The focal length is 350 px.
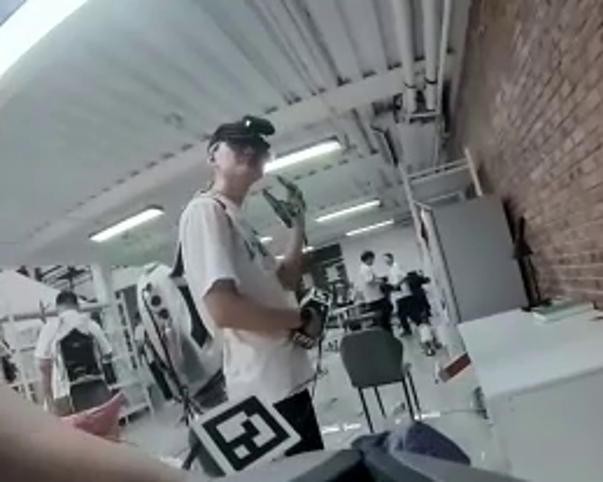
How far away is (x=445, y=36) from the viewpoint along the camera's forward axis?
186.4 cm

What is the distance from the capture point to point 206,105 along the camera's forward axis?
9.593 feet

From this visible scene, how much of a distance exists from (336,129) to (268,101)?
0.765m

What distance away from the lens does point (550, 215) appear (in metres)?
1.468

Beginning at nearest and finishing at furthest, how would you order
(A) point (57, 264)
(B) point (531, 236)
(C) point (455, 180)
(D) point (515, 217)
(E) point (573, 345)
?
(E) point (573, 345), (B) point (531, 236), (D) point (515, 217), (C) point (455, 180), (A) point (57, 264)

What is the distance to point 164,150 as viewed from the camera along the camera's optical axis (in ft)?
11.289

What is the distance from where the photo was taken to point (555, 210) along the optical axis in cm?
140.1

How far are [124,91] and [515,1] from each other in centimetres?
250.8

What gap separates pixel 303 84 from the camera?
114.98 inches

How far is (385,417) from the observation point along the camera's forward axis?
2499 millimetres

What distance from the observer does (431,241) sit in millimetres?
2301

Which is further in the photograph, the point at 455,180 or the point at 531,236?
the point at 455,180

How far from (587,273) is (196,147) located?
11.049ft

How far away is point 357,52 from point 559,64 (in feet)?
6.104

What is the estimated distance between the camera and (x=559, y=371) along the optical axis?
0.733 m

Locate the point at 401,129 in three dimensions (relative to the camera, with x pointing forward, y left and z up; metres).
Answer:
(3.323, -0.956, 1.119)

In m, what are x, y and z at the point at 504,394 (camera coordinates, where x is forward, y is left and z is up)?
(0.757, -0.520, -0.395)

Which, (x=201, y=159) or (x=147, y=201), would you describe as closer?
(x=201, y=159)

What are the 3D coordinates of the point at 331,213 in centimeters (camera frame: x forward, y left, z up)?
(405.5, -34.4, 32.6)

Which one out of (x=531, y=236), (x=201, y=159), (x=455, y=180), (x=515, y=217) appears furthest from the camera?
(x=201, y=159)

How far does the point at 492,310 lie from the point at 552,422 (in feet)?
4.752

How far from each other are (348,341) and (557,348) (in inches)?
58.30

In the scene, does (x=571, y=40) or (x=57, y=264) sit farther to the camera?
(x=57, y=264)
